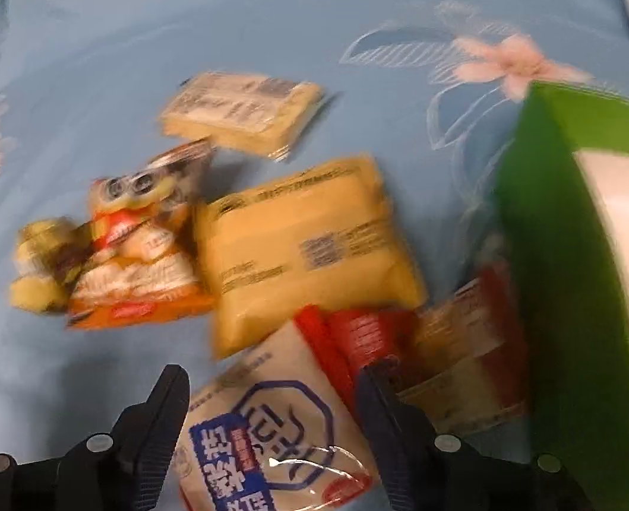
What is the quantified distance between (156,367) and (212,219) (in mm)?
76

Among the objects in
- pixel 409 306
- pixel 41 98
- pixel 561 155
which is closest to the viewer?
pixel 561 155

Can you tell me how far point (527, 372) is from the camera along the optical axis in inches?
4.89

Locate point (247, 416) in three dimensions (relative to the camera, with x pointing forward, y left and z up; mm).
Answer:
(120, 23, -57)

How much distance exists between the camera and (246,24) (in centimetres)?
29.9

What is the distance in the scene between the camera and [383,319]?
4.98 inches

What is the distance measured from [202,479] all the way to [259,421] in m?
0.03

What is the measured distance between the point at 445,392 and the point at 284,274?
0.245ft

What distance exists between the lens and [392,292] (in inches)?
5.47

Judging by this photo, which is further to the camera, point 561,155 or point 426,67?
point 426,67

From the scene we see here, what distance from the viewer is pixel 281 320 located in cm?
14.0

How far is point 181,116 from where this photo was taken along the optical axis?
219 mm

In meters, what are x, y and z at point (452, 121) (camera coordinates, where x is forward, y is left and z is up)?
(0.200, -0.085, 0.081)

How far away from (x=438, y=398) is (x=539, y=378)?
0.04m

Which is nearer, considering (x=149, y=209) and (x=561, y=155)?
(x=561, y=155)

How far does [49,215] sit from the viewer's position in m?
0.22

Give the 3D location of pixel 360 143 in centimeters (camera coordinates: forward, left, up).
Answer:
(20.3, -2.7, 6.4)

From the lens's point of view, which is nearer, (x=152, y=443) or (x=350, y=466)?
(x=152, y=443)

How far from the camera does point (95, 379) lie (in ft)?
0.52

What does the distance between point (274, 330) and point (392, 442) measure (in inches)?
2.78

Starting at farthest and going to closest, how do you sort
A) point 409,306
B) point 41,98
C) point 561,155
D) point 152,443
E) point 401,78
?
1. point 41,98
2. point 401,78
3. point 409,306
4. point 561,155
5. point 152,443

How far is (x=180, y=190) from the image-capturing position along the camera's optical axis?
15.8 cm

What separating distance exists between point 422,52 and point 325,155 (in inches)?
5.04
